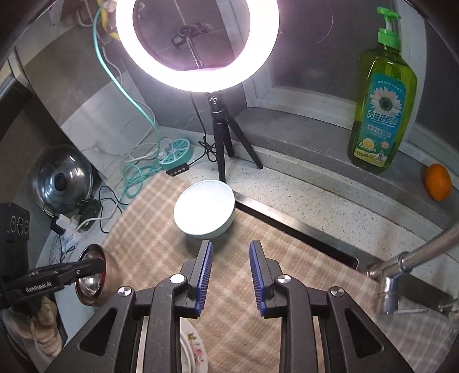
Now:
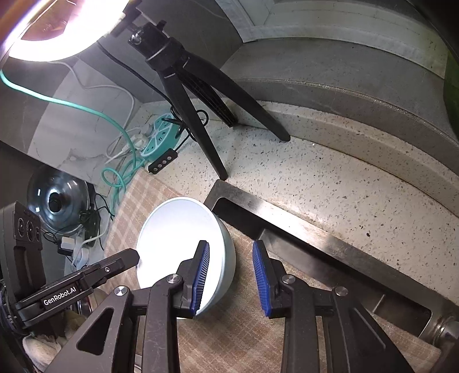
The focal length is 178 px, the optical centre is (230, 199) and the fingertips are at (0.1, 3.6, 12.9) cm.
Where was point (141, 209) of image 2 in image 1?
[161, 196]
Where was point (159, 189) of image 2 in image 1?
[179, 184]
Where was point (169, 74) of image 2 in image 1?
[220, 122]
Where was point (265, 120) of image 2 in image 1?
[252, 155]
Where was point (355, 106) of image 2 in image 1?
[297, 151]
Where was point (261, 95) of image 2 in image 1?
[252, 141]
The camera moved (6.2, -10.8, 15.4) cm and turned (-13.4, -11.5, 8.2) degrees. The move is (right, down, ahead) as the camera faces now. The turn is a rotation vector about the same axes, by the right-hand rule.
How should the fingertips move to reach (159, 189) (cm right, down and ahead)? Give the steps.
Match in image 1: (179, 184)
Lens distortion: small
Corrected for the turn = (179, 184) rotated by (13.4, 11.5, -8.2) degrees = (210, 147)
Shift in x = 210 − 159 = 51 px
Pixels from centre = 210 − 230 = -20 px
Depth = (focal length × move right − pixels from centre × move ahead) / shift = (178 × 6.2 − (-20) × 15.4) / 51 = (1103.6 − (-308)) / 51 = 1411.6 / 51 = 27.7 cm
Right of the camera ≈ -11.6 cm
Down from the camera ≈ -1.6 cm
From the fingertips = (right, down, depth) − fingertips = (-11.6, -1.6, 27.7) − (0.1, 3.6, 12.9) = (-11.7, -5.2, 14.8) cm
Is that point where the fingertips would close? no
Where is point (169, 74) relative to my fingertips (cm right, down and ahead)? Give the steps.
Match in image 1: (220, 122)
Lens distortion: too large to triangulate
Depth by eye ≈ 11.3 cm
Right of the camera ≈ -5.0 cm
Down from the camera ≈ -10.3 cm
From the fingertips = (right, down, depth) − fingertips = (-5.0, -10.3, 11.3) − (0.1, 3.6, 12.9) = (-5.1, -13.9, -1.6) cm
Is that point where the fingertips would close? no
